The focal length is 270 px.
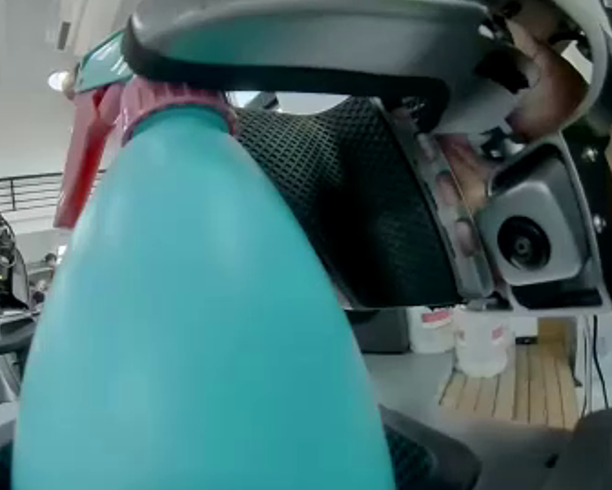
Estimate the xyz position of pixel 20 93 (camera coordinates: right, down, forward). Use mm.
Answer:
(-5435, -3401, 3235)

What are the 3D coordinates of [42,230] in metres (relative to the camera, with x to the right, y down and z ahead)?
(-4.989, -0.385, 3.701)

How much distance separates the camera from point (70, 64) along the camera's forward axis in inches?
138.13

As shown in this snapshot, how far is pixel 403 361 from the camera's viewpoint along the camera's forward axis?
1.642 metres

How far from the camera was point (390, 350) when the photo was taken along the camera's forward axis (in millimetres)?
1798

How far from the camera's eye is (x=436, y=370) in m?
1.463

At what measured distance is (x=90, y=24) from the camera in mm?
2867

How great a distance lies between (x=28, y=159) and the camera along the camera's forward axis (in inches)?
139.77

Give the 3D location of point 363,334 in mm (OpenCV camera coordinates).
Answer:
(416, 607, 1931)

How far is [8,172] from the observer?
3223mm

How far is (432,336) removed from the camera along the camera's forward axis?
162.9 cm

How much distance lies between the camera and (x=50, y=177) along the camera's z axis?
3945 millimetres
